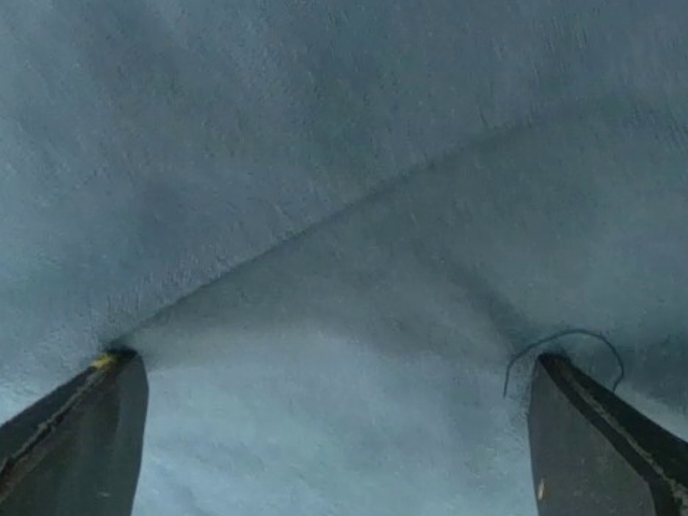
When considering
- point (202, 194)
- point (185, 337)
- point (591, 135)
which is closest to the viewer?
point (591, 135)

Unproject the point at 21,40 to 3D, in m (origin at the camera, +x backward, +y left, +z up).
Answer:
(-0.133, 0.045, 0.031)

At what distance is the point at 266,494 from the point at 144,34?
0.098 m

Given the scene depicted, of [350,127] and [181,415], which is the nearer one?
[350,127]

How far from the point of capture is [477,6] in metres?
0.112

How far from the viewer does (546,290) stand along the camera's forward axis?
13.6cm

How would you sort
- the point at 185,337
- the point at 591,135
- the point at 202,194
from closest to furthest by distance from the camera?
the point at 591,135 → the point at 202,194 → the point at 185,337

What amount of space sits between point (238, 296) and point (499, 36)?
61 millimetres

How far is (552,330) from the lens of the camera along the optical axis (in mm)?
140

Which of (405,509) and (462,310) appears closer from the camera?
(462,310)

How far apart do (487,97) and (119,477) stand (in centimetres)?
7.0

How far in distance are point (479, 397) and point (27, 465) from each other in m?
0.080

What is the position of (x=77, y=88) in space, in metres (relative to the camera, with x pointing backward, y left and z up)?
(-0.134, 0.038, 0.024)

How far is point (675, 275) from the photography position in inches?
4.92

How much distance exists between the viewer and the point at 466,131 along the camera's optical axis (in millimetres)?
124

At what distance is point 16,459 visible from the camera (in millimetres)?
97

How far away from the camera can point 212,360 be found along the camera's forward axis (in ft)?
0.536

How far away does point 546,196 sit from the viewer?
0.126 m

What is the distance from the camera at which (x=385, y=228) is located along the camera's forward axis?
0.452 feet

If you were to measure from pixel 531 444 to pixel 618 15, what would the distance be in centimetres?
7.1

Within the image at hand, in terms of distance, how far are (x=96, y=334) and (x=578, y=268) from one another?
3.23 inches

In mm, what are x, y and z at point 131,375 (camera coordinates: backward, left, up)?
(-139, 31, -17)

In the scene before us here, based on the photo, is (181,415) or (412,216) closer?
(412,216)
